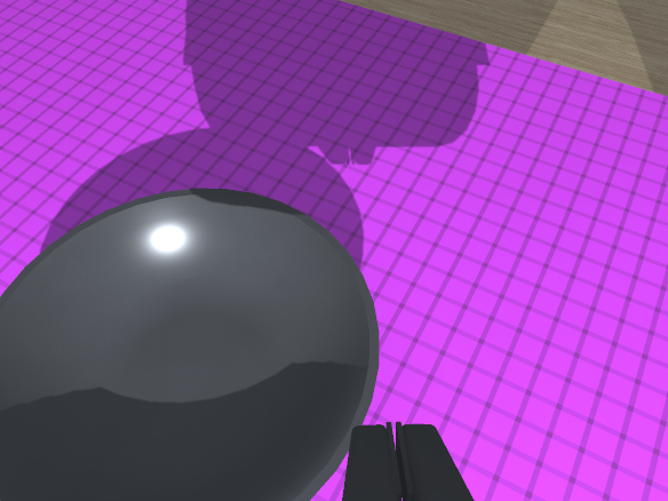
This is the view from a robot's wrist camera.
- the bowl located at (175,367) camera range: 20.7 cm
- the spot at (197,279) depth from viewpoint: 22.4 cm
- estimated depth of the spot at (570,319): 21.6 cm
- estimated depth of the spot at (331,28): 32.4 cm
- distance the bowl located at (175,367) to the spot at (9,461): 5.6 cm
